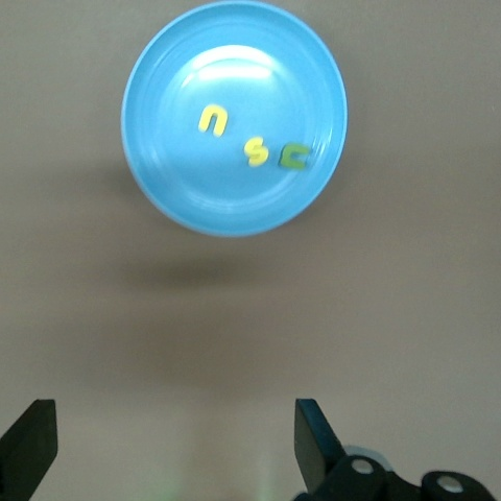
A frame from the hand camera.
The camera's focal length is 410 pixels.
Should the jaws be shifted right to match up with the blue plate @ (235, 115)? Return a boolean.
True
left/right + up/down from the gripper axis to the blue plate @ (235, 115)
1.6 inches right / 6.7 inches up
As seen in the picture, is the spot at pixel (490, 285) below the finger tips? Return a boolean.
False
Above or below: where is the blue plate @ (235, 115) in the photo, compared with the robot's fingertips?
Above
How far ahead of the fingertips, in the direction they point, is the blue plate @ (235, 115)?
Approximately 8.7 inches
